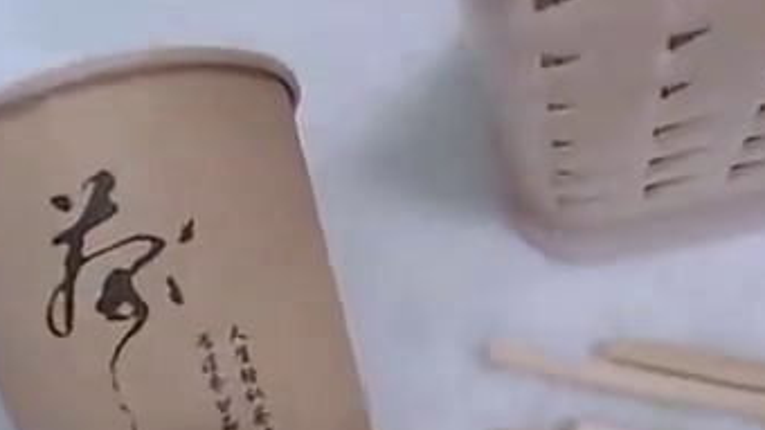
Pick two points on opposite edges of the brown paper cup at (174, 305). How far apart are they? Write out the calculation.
True size: about 5.7 cm
Edges: (1, 392), (321, 232)
Apparent size = sqrt((321 - 1)^2 + (392 - 232)^2) = 358 px
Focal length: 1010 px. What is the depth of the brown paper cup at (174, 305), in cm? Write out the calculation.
Distance from the camera = focal length * true size / apparent size = 1010 * 5.7 / 358 = 16.1 cm
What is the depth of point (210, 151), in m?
0.16
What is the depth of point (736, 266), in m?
0.21
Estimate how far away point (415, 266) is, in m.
0.22
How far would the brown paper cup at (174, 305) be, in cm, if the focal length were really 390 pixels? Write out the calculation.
Distance from the camera = focal length * true size / apparent size = 390 * 5.7 / 358 = 6.2 cm
